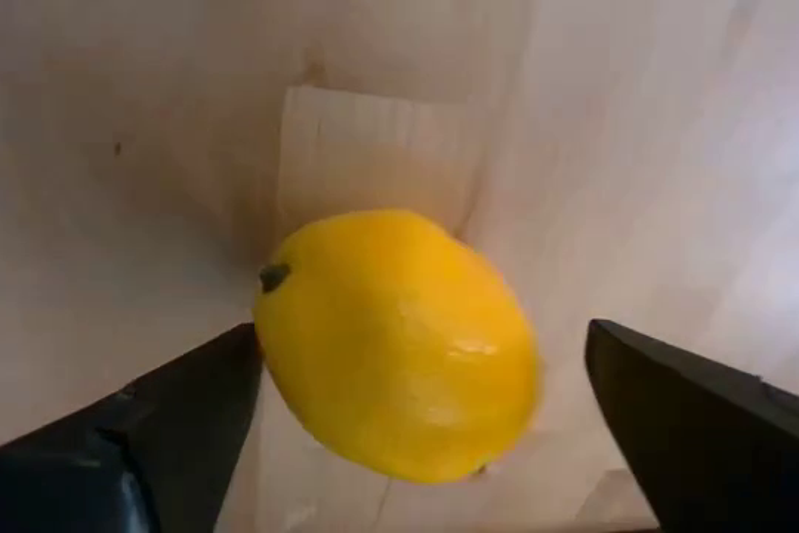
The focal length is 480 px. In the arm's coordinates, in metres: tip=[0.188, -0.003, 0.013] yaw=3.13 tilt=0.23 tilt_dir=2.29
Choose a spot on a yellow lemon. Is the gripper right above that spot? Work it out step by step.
Yellow lemon: at (395, 344)
Going straight down, the gripper lands at: (418, 350)
Offset right in the picture ≈ -0.009 m
Offset up in the picture ≈ 0.019 m
Picture right, in the arm's axes = (cos(yaw), sin(yaw)) = (cos(3.13), sin(3.13)) = (-1.000, 0.012)
Picture up, in the arm's axes = (-sin(yaw), cos(yaw)) = (-0.012, -1.000)
Move = offset right × picture right + offset up × picture up = -0.009 × (-1.000, 0.012) + 0.019 × (-0.012, -1.000) = (0.009, -0.019) m
New position = tip + move = (0.188, -0.003) + (0.009, -0.019) = (0.197, -0.022) m
Distance to move = √(0.009² + (-0.019)²) = 0.021 m
Lined up (within 0.02 m)? 0.021 ≥ 0.02, so no
